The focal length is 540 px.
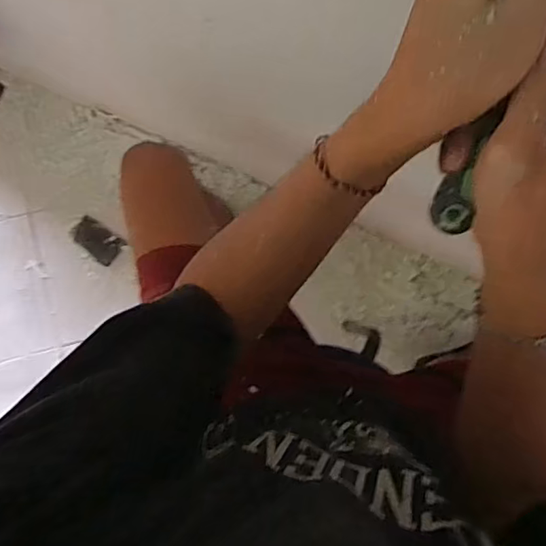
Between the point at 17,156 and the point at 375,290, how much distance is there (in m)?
0.83

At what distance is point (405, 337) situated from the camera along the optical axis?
112.0 cm

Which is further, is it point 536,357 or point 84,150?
point 84,150

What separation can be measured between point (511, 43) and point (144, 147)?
0.56 metres

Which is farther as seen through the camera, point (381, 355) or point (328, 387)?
point (381, 355)

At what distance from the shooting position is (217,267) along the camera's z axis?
1.194ft

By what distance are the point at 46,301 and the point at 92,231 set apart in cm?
17.9

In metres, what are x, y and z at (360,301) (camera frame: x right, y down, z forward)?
(0.183, 0.059, 1.135)

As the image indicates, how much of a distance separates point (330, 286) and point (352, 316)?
79 mm

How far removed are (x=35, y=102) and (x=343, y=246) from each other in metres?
0.74

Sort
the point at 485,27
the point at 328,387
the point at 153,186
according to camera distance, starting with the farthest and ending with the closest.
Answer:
the point at 153,186
the point at 328,387
the point at 485,27

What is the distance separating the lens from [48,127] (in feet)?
3.85

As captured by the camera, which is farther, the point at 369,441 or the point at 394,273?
the point at 394,273

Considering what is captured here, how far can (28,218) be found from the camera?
117.6cm

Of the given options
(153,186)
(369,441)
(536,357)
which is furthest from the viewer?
(153,186)

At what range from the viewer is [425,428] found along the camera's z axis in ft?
1.74

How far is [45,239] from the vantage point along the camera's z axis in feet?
3.85

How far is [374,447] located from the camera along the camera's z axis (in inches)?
15.51

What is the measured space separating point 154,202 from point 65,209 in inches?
21.41

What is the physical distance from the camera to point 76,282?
1.17 metres

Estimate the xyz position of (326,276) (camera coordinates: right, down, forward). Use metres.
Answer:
(0.113, 0.008, 1.133)

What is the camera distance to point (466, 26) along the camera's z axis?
0.22m

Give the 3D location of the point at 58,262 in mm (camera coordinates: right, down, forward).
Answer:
(-466, -23, 1175)
